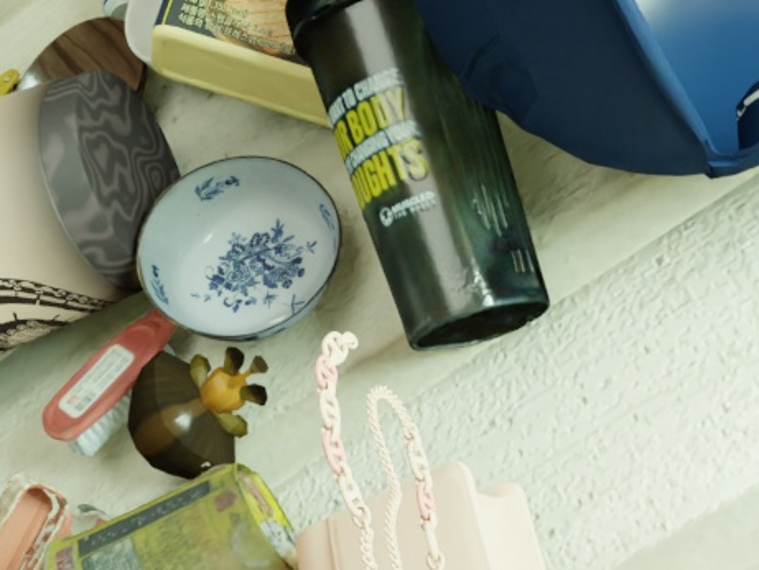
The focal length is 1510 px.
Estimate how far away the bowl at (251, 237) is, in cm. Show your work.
Endpoints: (135, 249), (340, 249)
True size ≈ 11.4 cm
Size in pixels = 340 - 135 = 205 px
Depth = focal length × true size / size in pixels = 1510 × 11.4 / 205 = 84.0 cm
